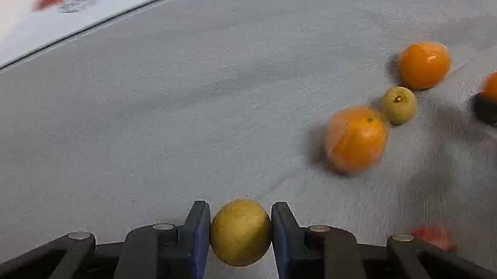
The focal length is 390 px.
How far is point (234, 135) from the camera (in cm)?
24.2
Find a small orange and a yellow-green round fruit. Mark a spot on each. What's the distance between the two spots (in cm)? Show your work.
Small orange: at (355, 137), depth ≈ 21.1 cm
Yellow-green round fruit: at (241, 226), depth ≈ 12.8 cm
Difference in the image plane ≈ 6.9 cm
Depth difference = 21.1 - 12.8 = 8.3 cm
Straight-line distance = sqrt(difference in the image plane^2 + depth difference^2) = sqrt(6.9^2 + 8.3^2) = 10.8 cm
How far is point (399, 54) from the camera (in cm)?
28.7
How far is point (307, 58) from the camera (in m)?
0.282
